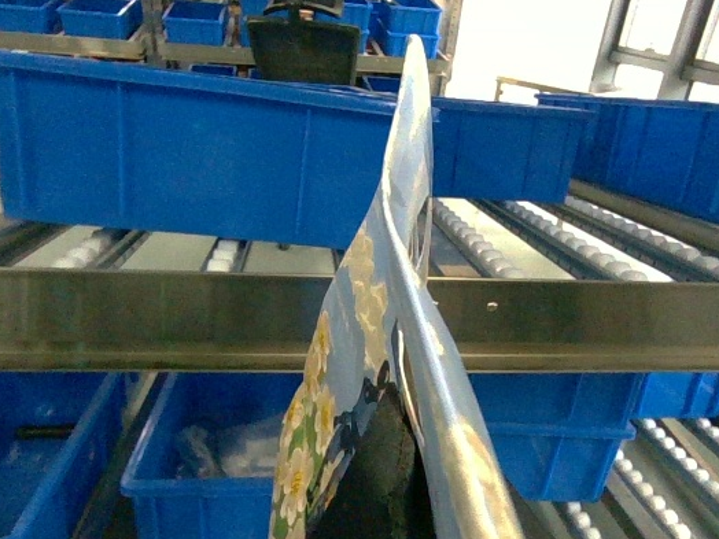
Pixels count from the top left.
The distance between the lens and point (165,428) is 1.006m.
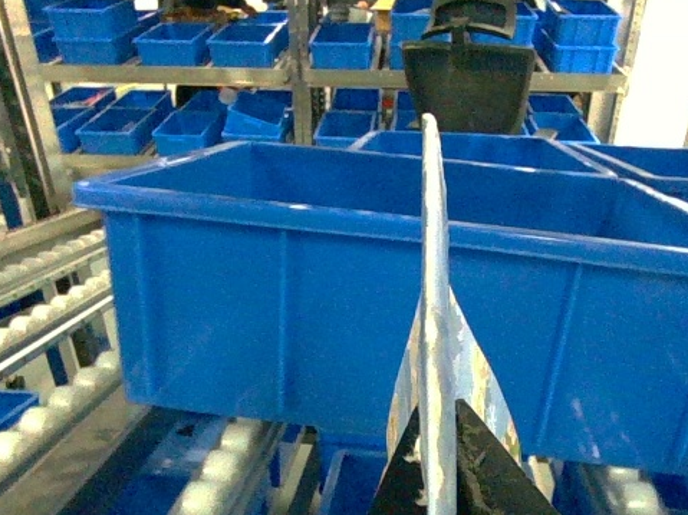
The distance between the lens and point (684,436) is 0.375m.
